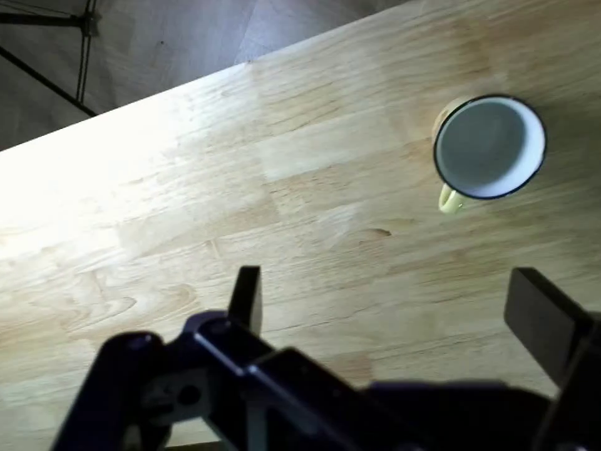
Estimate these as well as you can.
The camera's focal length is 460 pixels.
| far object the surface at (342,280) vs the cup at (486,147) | The surface at (342,280). |
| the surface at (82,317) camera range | 686 mm. |
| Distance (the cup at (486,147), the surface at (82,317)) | 601 mm. |
